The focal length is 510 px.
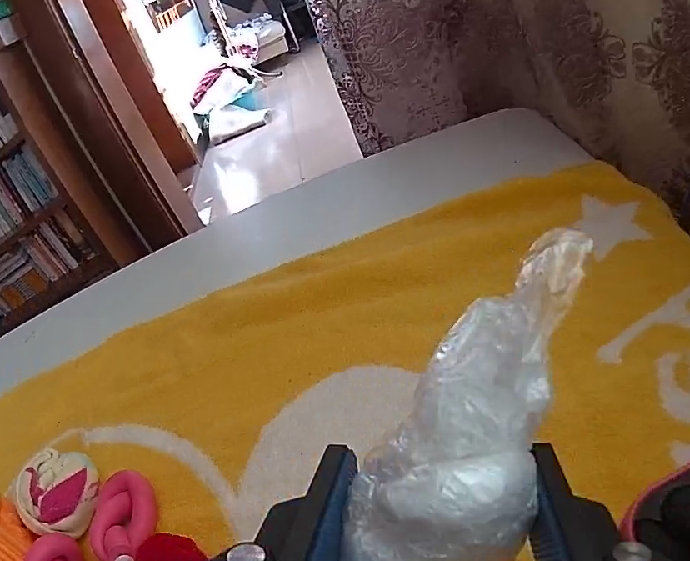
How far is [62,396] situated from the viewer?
0.413 m

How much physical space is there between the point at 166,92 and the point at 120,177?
49.95 inches

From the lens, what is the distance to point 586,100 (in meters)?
0.355

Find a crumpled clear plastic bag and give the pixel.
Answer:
[455,468]

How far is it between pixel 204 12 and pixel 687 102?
440.6cm

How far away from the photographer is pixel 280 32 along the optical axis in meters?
3.849

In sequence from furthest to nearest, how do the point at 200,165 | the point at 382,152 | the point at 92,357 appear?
the point at 200,165, the point at 382,152, the point at 92,357

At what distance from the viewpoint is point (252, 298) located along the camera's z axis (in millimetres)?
394

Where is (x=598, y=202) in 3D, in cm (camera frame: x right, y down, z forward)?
(17.2, -5.7, 32.0)

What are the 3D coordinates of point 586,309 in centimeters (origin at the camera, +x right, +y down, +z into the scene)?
(13.3, 1.5, 26.1)

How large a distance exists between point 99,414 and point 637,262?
404 mm

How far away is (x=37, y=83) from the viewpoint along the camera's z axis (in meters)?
1.315

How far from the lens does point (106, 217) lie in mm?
1560

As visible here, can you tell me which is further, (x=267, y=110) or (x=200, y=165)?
(x=267, y=110)

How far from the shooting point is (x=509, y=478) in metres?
0.093

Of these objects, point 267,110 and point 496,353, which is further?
point 267,110

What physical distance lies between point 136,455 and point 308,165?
2121mm

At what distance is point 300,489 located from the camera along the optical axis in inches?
9.77
